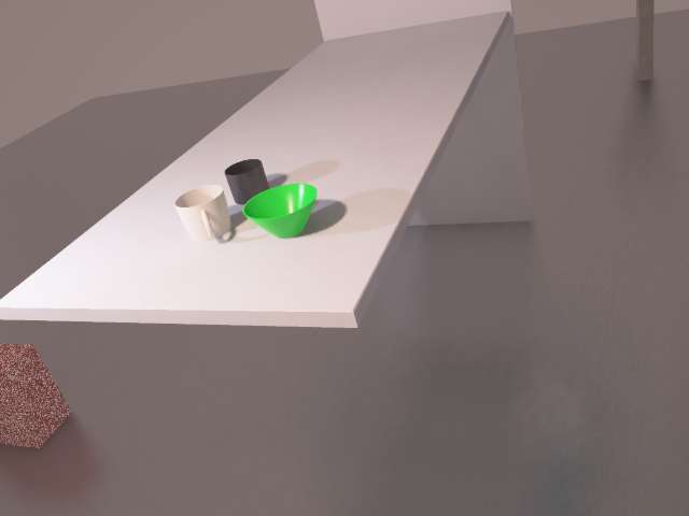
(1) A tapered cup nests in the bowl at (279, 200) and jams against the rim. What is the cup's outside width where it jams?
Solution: 123 millimeters
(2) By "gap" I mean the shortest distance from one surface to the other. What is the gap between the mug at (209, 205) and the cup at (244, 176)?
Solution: 60 millimeters
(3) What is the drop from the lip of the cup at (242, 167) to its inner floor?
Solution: 56 millimeters
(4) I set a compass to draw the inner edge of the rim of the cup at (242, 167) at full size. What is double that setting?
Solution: 71 millimeters
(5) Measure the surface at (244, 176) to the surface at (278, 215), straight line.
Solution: 144 millimeters
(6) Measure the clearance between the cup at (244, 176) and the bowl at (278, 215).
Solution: 109 millimeters
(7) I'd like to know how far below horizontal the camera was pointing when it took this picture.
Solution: 29 deg
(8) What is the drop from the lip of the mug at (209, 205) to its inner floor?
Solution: 69 millimeters
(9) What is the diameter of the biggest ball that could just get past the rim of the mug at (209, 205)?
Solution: 86 millimeters
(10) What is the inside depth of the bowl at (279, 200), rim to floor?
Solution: 57 millimeters
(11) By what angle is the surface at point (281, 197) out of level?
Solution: 58 deg
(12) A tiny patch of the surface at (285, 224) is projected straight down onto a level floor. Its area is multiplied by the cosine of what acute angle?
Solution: 57 deg
